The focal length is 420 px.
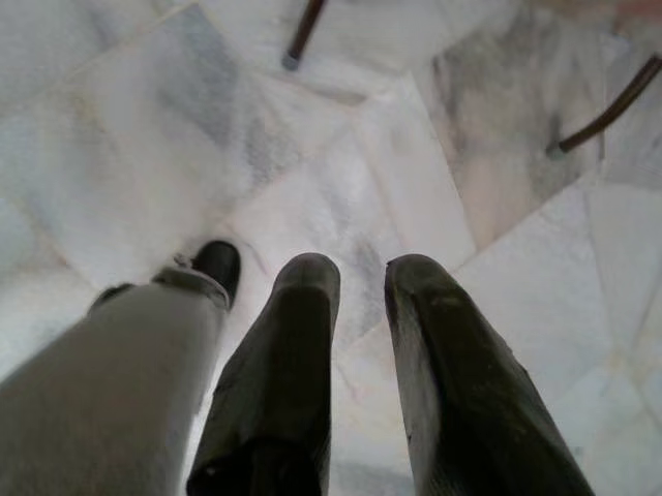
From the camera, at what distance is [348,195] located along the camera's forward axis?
25.51 inches

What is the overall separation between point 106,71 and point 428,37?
0.475 m

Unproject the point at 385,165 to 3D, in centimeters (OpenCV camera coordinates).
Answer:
(9.2, -13.0, 65.5)

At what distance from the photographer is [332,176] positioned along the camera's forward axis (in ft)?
2.097

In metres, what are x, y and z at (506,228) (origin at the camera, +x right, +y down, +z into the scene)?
(0.307, -0.033, 0.708)

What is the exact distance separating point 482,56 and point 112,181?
599 millimetres

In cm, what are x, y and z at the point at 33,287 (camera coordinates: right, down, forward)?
(-40.7, 5.5, 58.0)

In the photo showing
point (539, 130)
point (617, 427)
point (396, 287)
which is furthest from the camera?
point (617, 427)

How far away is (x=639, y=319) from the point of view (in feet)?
2.636

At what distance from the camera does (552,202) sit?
72.1cm

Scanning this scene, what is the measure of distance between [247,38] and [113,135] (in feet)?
0.762

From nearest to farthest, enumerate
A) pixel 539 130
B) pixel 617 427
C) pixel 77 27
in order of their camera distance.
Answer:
pixel 77 27, pixel 539 130, pixel 617 427

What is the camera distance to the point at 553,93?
70.0cm

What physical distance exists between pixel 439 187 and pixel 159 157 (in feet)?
1.407

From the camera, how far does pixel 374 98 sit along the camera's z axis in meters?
0.640

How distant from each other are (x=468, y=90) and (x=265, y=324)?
0.701 meters

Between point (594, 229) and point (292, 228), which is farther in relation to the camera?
point (594, 229)

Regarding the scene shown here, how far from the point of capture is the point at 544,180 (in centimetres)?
71.2

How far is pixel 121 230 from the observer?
1.932 feet

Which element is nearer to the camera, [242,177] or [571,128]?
[242,177]

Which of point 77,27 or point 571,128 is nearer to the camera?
point 77,27

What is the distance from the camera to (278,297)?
0.240 feet

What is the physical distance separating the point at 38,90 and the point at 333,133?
401mm
